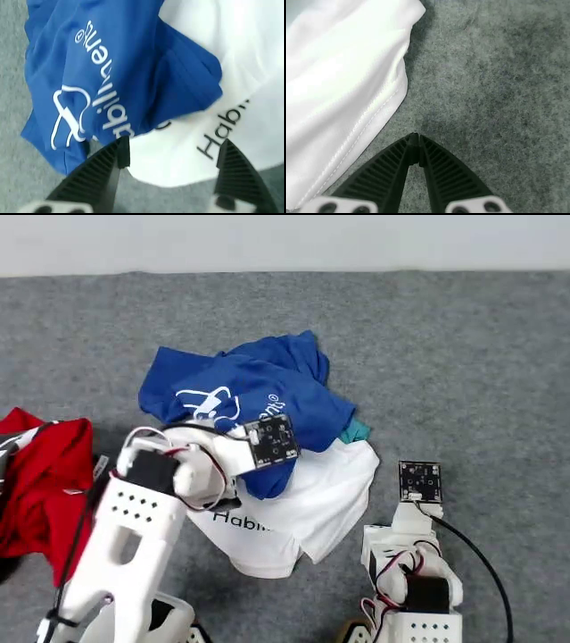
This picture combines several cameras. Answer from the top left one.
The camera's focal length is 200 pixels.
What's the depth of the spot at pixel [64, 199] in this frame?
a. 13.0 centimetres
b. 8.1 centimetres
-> b
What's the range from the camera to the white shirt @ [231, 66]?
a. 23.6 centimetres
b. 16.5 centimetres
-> b
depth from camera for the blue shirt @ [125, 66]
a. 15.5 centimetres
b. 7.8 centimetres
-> a
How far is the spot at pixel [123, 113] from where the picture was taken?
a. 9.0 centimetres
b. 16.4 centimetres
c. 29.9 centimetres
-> b
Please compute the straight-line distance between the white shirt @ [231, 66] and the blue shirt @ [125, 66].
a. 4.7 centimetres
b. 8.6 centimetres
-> b
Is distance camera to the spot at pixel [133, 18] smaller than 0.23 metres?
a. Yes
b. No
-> a
